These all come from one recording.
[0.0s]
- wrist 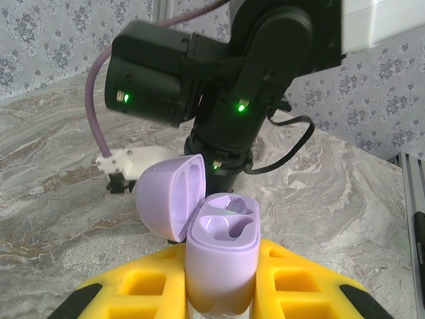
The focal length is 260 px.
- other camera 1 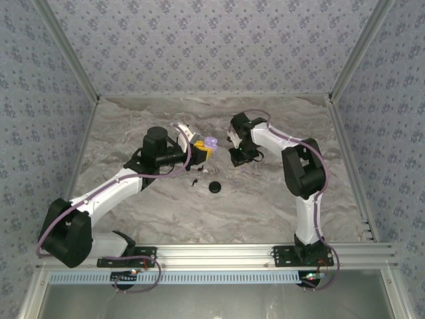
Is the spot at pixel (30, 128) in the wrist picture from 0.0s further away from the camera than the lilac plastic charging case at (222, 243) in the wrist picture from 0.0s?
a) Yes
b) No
a
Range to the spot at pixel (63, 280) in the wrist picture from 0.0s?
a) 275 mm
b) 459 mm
a
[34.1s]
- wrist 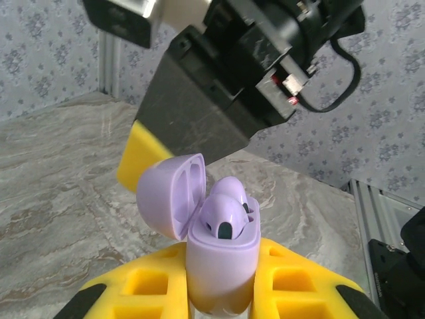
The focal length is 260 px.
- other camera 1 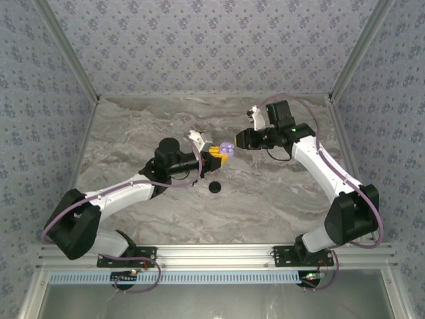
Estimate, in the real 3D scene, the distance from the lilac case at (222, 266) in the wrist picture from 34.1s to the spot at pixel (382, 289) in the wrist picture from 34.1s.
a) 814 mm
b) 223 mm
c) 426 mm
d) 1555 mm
c
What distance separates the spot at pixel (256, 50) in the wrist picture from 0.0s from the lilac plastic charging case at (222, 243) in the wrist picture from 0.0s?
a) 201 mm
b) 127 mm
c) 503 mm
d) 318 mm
b
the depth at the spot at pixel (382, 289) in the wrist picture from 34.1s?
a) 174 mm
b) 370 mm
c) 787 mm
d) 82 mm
b
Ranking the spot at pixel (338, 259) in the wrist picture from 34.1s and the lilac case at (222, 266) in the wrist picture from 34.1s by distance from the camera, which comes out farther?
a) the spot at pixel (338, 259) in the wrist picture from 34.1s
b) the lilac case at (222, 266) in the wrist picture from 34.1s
a
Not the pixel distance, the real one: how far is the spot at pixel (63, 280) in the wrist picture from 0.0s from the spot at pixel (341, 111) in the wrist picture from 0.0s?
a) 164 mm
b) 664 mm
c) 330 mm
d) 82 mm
b
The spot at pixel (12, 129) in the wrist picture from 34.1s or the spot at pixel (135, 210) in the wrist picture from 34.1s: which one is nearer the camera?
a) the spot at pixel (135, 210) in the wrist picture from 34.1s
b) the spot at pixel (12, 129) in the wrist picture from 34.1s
a
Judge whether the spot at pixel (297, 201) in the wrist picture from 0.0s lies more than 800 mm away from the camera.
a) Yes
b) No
b
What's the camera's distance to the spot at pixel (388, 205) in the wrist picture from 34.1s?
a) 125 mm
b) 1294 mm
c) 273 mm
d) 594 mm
d
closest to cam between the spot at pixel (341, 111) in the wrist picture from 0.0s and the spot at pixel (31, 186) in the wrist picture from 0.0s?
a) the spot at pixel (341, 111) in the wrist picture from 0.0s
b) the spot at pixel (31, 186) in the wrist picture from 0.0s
b
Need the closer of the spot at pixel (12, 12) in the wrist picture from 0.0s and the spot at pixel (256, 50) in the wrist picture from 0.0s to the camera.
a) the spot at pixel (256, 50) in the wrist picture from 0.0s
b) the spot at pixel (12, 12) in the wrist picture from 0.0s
a
